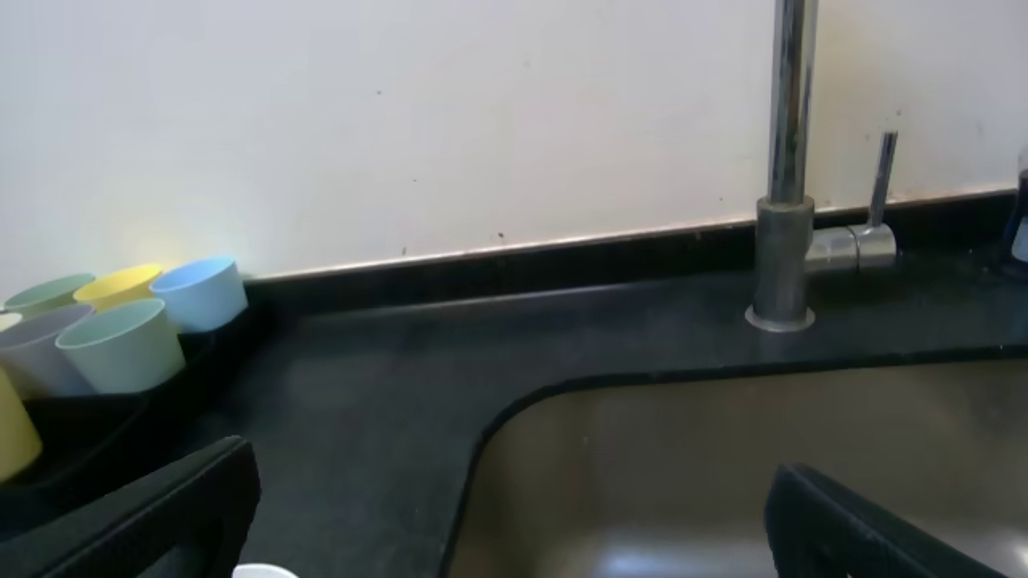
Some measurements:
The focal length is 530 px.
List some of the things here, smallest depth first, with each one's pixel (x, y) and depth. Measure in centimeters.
1. metal faucet: [789, 248], 36.6 cm
2. light green cup: [132, 347], 40.2 cm
3. stainless steel sink: [638, 480], 40.6 cm
4. gray cup: [36, 368], 41.7 cm
5. black tray: [208, 345], 46.7 cm
6. blue cup: [199, 296], 47.8 cm
7. yellow cup: [127, 284], 52.4 cm
8. light green cup: [37, 299], 52.6 cm

